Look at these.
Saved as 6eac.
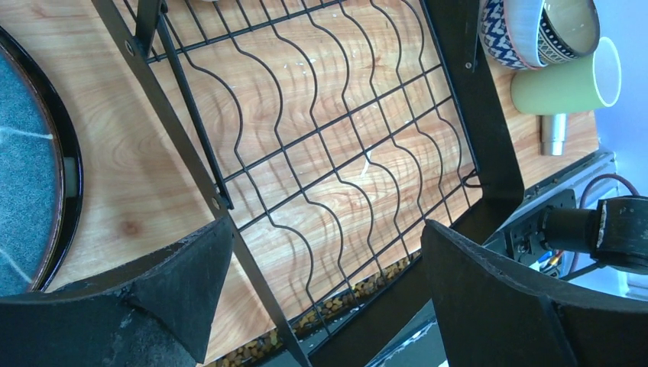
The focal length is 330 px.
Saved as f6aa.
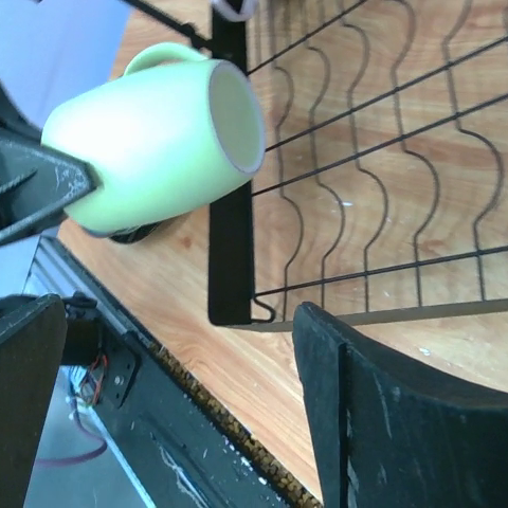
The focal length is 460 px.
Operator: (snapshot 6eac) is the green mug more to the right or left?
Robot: Right
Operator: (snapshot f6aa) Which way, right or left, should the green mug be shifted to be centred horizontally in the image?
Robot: Right
